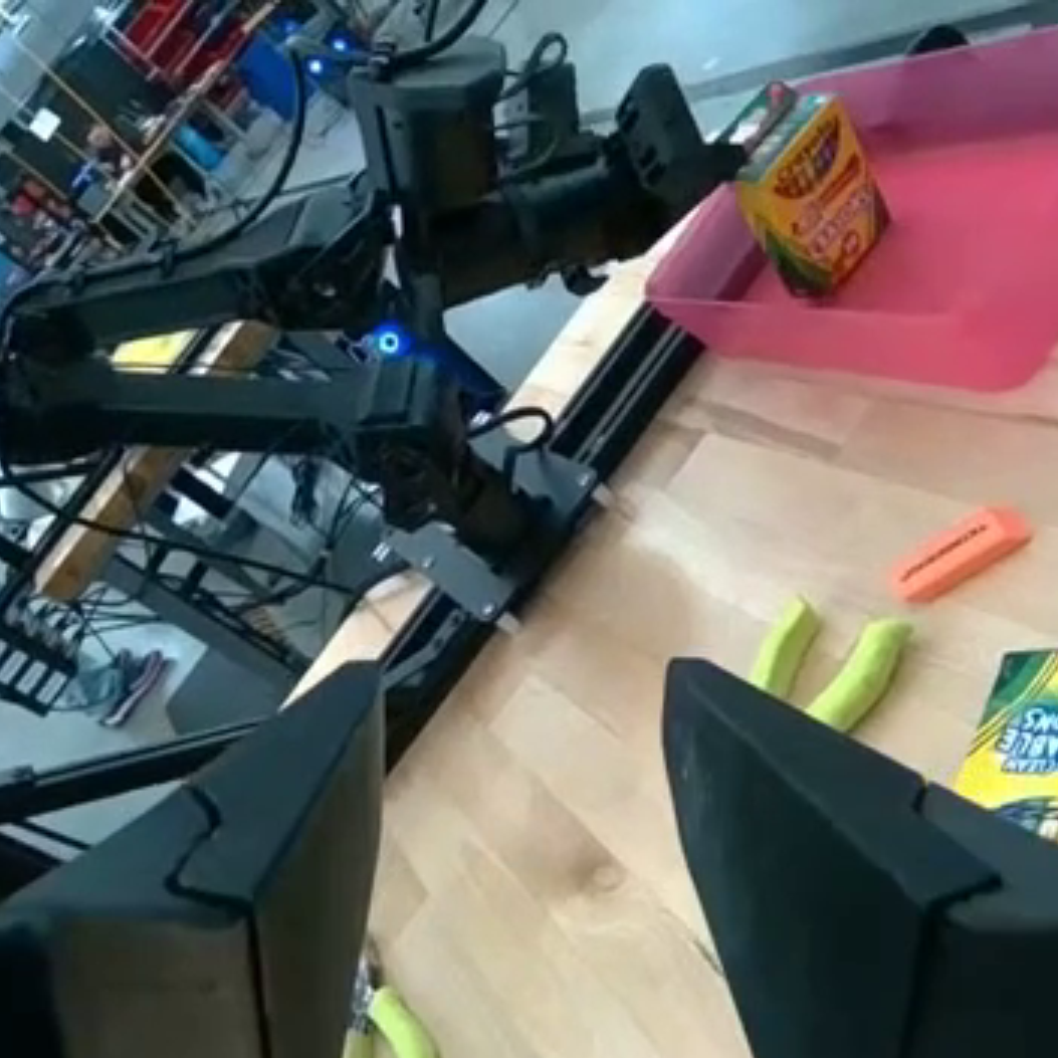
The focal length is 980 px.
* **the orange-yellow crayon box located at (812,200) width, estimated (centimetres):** 8.1
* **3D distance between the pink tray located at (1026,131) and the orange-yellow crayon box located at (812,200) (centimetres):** 12.4
